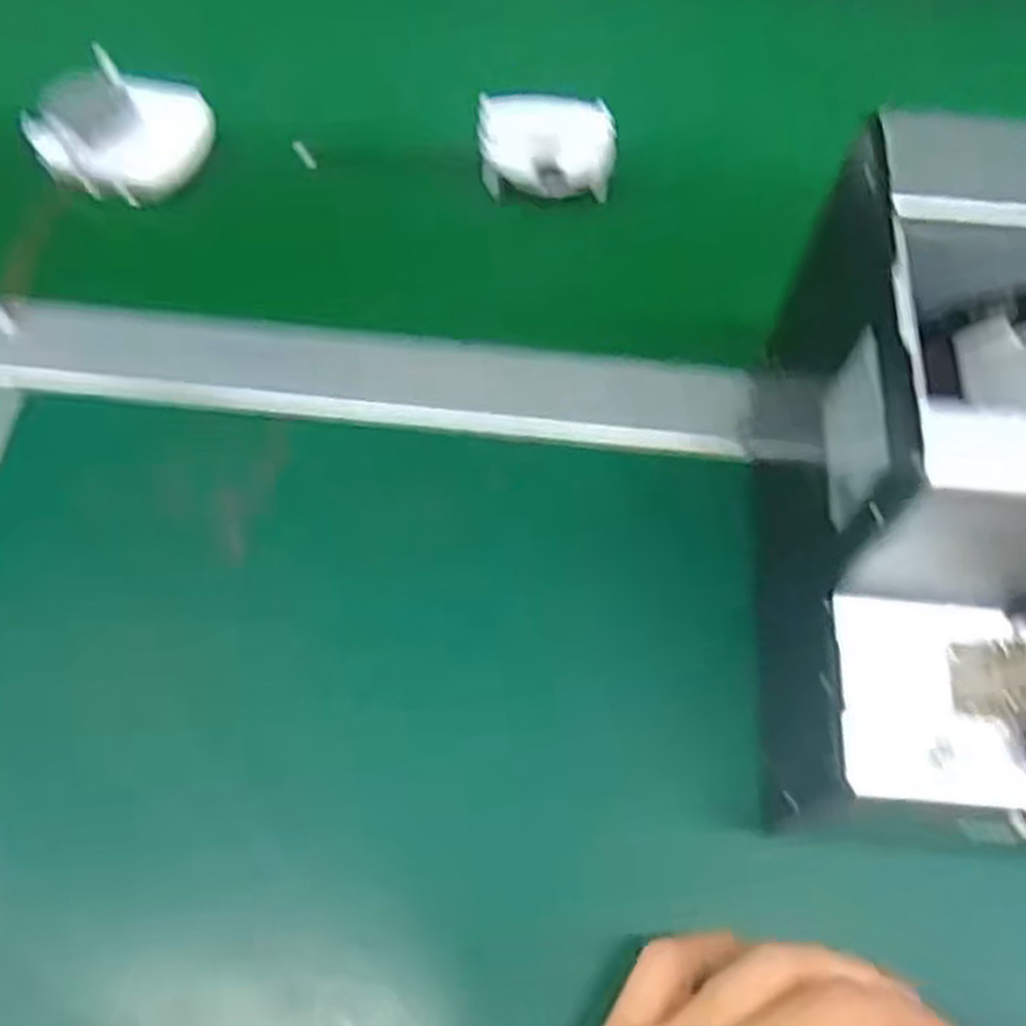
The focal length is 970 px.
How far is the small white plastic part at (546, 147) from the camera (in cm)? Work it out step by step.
Edges: (478, 147), (617, 147)
True size ≈ 6.6 cm
Size in the image = 617 - 478 = 139 px
Distance from the camera = focal length * true size / size in the image = 970 * 6.6 / 139 = 46.1 cm
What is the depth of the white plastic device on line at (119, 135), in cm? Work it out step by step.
Edges: (38, 97), (201, 167)
True size ≈ 8.3 cm
Size in the image = sqrt((201 - 38)^2 + (167 - 97)^2) = 177 px
Distance from the camera = focal length * true size / size in the image = 970 * 8.3 / 177 = 45.5 cm
